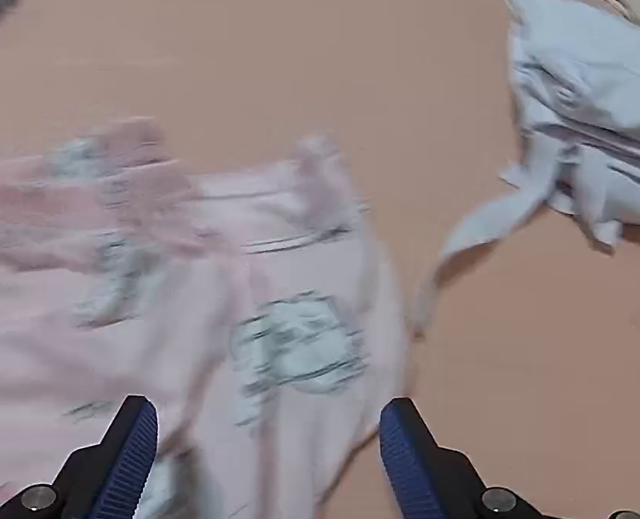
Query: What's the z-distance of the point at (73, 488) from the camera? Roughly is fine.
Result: The camera is 7 centimetres from the point at (73, 488).
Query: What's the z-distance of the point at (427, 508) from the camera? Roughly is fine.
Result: The camera is 8 centimetres from the point at (427, 508).
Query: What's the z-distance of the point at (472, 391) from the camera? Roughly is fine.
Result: The camera is 19 centimetres from the point at (472, 391).
